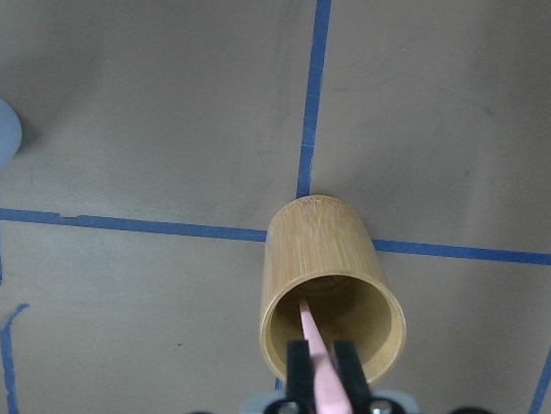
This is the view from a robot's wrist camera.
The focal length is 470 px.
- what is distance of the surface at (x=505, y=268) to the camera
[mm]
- 386 mm.
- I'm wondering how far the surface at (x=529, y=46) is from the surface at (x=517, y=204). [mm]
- 118 mm.
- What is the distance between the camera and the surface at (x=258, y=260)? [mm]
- 388 mm.
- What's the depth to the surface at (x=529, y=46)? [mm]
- 326 mm.
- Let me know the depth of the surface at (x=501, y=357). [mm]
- 416 mm.
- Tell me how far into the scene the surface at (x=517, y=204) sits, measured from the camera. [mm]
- 366 mm.
